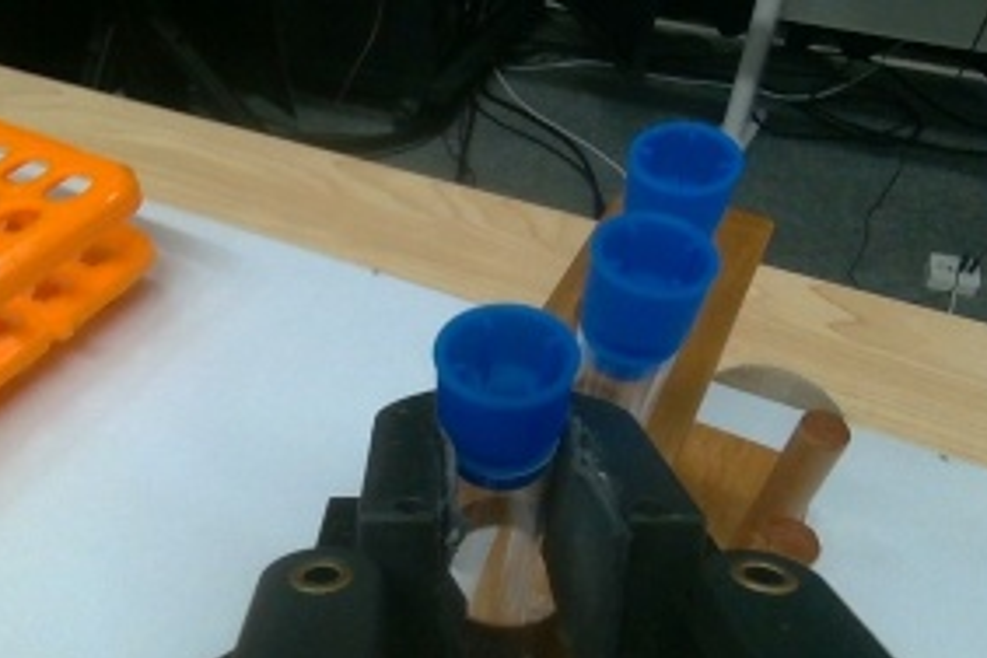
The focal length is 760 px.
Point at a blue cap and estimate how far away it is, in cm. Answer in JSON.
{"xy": [502, 348], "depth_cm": 7.5}
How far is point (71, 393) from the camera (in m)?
0.26
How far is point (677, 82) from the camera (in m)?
1.71
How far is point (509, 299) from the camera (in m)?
0.31
